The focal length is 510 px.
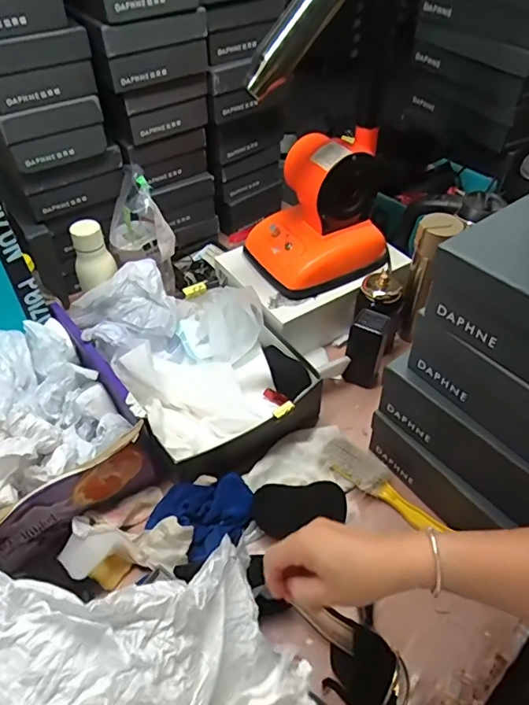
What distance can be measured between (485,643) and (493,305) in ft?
1.32

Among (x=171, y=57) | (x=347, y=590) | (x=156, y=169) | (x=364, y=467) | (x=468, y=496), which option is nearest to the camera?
(x=347, y=590)

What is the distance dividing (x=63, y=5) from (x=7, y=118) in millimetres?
177

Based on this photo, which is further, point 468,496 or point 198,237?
point 198,237

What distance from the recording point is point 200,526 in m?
0.69

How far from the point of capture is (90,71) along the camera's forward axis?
78.6 cm

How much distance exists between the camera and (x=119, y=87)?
80.6 centimetres

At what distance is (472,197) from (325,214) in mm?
254

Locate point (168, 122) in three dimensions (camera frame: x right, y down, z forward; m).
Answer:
(-0.170, -0.406, 0.896)

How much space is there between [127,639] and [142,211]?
622 mm

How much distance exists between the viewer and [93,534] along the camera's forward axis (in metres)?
0.64

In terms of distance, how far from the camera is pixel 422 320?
1.937 feet

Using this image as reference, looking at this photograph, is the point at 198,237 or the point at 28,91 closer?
the point at 28,91

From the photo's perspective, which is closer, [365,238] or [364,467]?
[364,467]

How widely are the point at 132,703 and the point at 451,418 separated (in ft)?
1.44

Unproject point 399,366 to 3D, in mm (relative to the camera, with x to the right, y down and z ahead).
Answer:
(173, 18, 654)

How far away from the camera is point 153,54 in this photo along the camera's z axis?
2.628 feet

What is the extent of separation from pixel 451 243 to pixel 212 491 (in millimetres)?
440

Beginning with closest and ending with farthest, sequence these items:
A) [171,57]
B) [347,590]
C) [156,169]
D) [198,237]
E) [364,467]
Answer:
[347,590]
[364,467]
[171,57]
[156,169]
[198,237]

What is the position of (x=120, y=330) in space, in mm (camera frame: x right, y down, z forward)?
(-216, -33, 765)

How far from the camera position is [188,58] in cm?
84.2

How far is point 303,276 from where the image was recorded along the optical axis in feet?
2.81

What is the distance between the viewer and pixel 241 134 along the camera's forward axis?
1.00 meters
